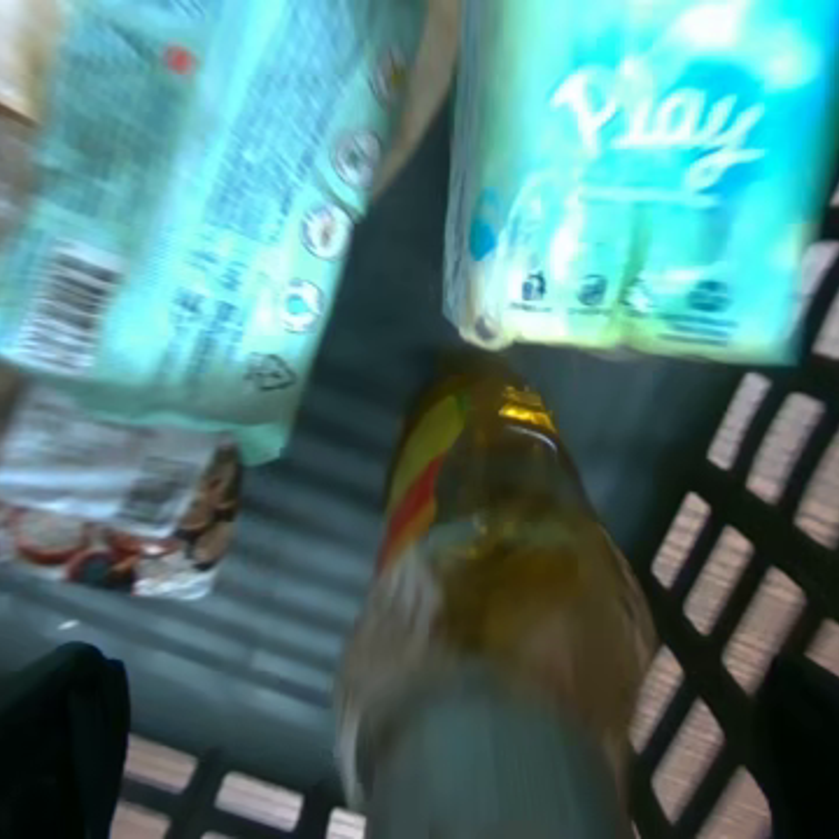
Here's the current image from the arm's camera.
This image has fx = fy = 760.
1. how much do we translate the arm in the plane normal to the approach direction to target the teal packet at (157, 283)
0.060 metres to the left / 0.026 metres up
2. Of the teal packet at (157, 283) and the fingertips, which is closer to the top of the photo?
the teal packet at (157, 283)
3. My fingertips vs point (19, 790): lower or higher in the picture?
higher
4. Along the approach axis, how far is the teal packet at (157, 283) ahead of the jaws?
~0.091 metres
